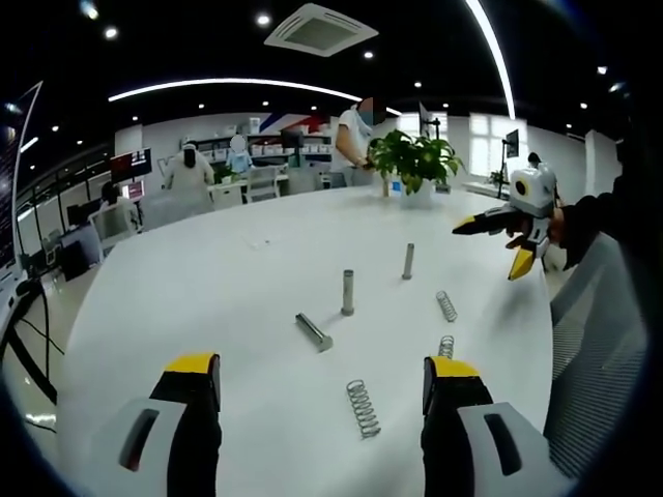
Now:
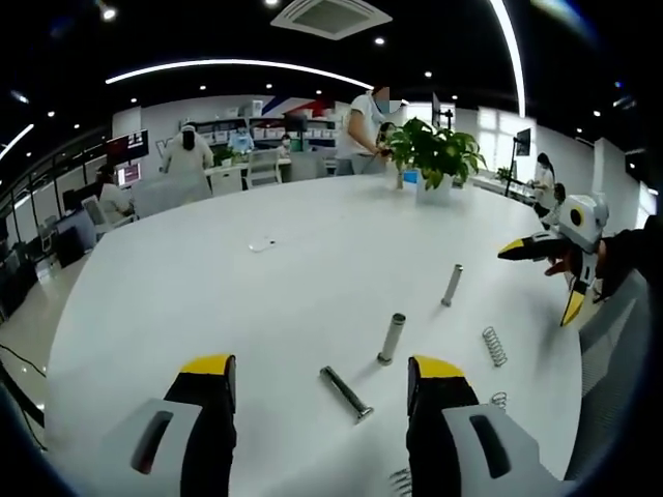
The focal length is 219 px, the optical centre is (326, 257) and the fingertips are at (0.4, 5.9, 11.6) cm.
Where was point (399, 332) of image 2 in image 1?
[351, 284]
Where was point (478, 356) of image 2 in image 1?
[432, 315]
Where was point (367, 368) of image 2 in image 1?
[332, 318]
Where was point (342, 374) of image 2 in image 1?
[310, 317]
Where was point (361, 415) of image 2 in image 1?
[322, 343]
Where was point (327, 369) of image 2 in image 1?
[300, 314]
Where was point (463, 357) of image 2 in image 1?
[420, 318]
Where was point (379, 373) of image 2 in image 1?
[342, 321]
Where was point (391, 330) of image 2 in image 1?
[345, 284]
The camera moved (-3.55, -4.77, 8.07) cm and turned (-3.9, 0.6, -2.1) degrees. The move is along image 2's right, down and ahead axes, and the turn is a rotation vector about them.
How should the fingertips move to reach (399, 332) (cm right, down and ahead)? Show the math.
Same point in image 1: (351, 284)
Lens distortion: too large to triangulate
Depth ≈ 16.7 cm
Right of the camera ≈ 6.0 cm
Down from the camera ≈ 6.2 cm
Offset = (right, down, depth) − fingertips = (6.0, 6.2, 16.7) − (0.4, 5.9, 11.6) = (5.6, 0.3, 5.1) cm
Between the fingers? no
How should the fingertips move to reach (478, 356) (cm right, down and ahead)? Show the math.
Same point in image 1: (432, 315)
Lens distortion: too large to triangulate
Depth ≈ 17.8 cm
Right of the camera ≈ 16.4 cm
Down from the camera ≈ 10.7 cm
Offset = (right, down, depth) − fingertips = (16.4, 10.7, 17.8) − (0.4, 5.9, 11.6) = (16.0, 4.8, 6.2) cm
Between the fingers? no
